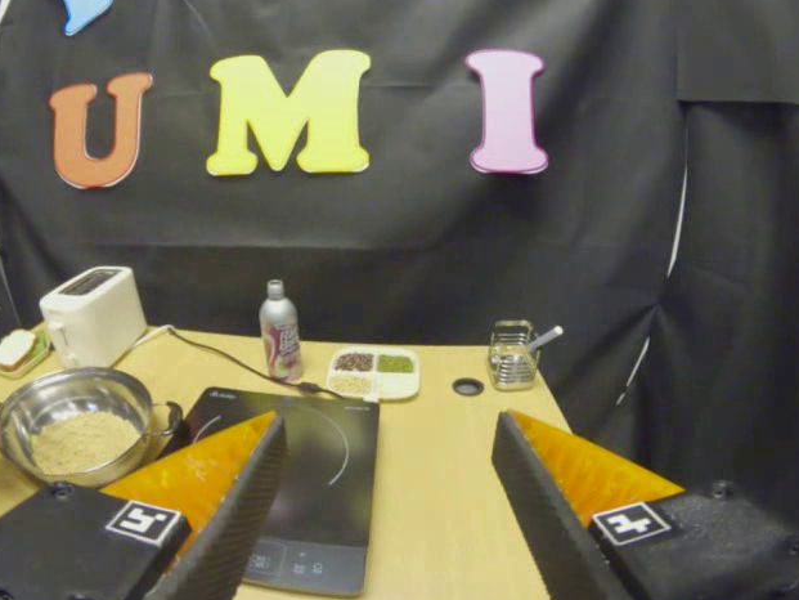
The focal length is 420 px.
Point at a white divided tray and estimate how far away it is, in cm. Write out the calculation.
Location: (358, 379)
Edges: (328, 373), (418, 373)
Span in the image = 418 - 328 = 90 px
Physical span ~ 15.5 cm
Depth = focal length * physical span / span in the image = 420 * 15.5 / 90 = 72.3 cm
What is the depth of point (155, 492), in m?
0.082
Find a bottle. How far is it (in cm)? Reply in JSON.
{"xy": [277, 314], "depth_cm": 64.3}
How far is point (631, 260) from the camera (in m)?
0.807
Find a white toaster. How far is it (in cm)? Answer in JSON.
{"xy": [89, 308], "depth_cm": 59.8}
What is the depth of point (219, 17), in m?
0.757
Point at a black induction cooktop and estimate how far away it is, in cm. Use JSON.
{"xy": [317, 527], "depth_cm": 32.7}
